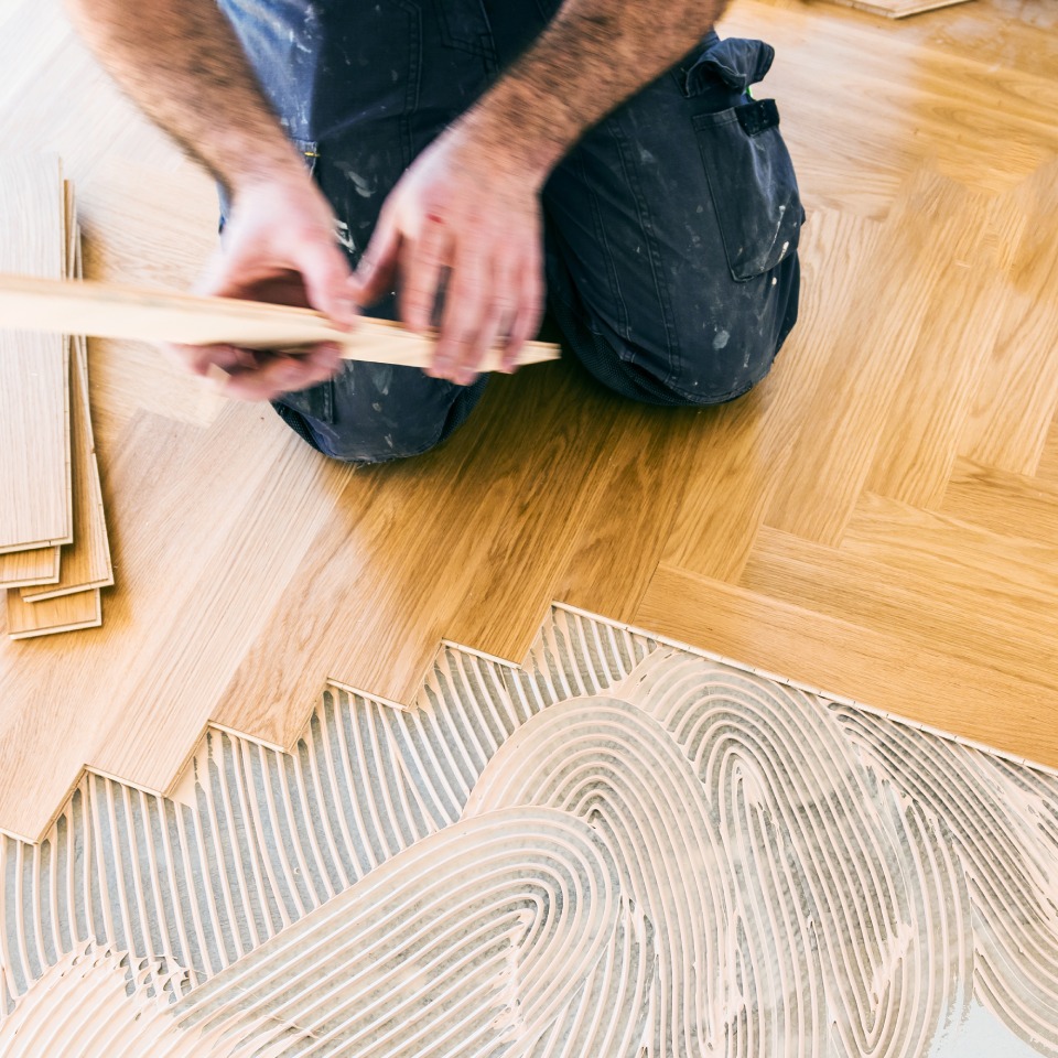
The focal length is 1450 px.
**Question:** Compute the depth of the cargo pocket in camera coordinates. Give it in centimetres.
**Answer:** 111.7

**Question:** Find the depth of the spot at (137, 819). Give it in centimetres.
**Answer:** 110.2

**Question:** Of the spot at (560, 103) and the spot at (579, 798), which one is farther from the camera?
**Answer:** spot at (579, 798)

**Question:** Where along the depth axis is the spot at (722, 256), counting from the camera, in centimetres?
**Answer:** 113.0

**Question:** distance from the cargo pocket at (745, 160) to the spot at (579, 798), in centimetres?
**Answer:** 50.4

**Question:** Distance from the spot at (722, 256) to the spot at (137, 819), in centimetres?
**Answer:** 62.2

